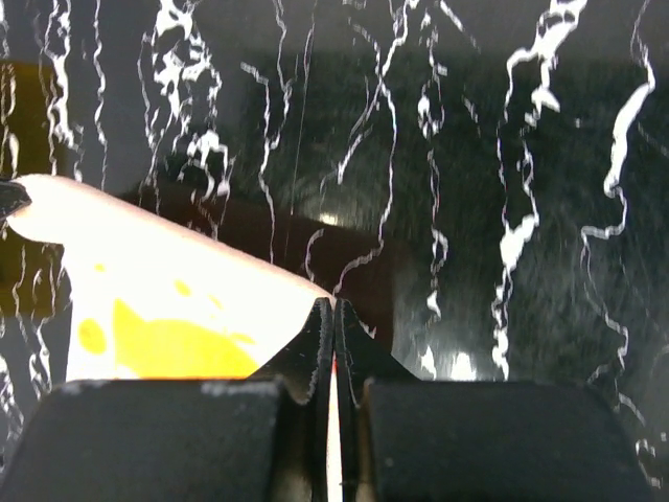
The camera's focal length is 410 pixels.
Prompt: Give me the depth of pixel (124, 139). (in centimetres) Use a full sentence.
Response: The z-distance from the camera to pixel (124, 139) is 28.0 centimetres.

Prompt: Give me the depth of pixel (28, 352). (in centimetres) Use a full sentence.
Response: The z-distance from the camera to pixel (28, 352) is 34.7 centimetres.

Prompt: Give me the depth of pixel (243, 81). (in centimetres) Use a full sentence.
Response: The z-distance from the camera to pixel (243, 81) is 24.5 centimetres.

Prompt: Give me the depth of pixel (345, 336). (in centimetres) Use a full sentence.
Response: The z-distance from the camera to pixel (345, 336) is 10.6 centimetres.

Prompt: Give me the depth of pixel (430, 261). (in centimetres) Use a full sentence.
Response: The z-distance from the camera to pixel (430, 261) is 22.4 centimetres.

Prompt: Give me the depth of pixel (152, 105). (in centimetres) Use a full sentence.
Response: The z-distance from the camera to pixel (152, 105) is 26.9 centimetres.

